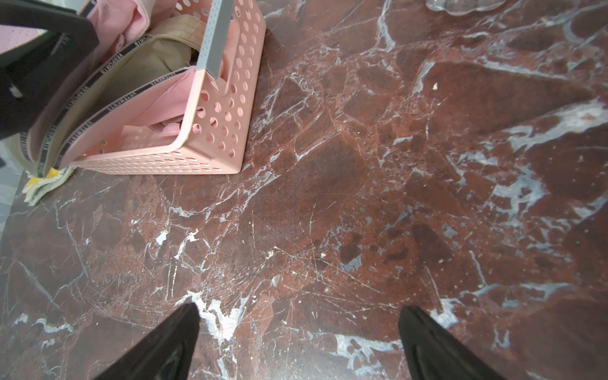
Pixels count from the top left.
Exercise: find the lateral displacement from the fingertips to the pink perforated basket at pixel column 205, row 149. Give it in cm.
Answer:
My estimate is 8.0 centimetres left.
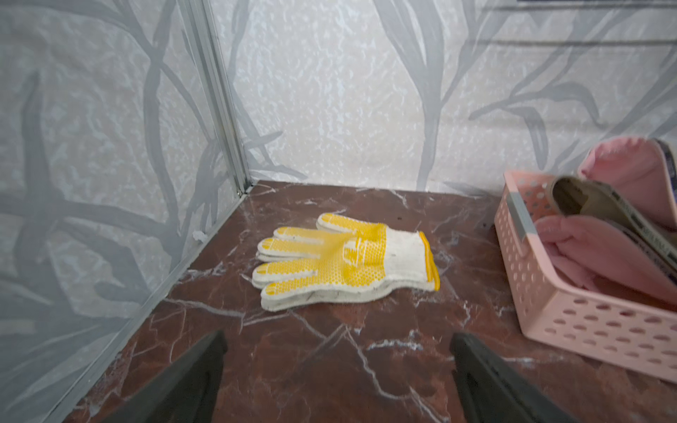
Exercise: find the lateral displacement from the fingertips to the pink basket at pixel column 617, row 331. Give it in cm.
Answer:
My estimate is 23.4 centimetres right.
